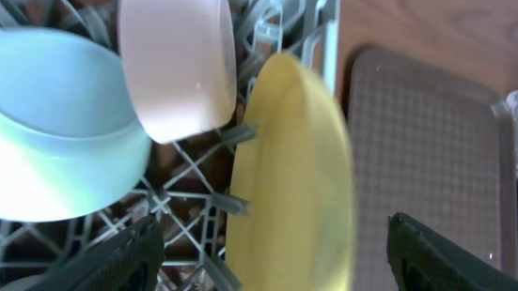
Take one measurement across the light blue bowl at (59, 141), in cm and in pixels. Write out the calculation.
Actual span ≈ 11.1 cm
Opposite edges: (59, 31), (59, 219)
Span in the image = 219 - 31 = 188 px
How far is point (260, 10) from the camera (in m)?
0.312
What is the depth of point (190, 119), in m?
0.192
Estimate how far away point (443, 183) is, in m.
0.405
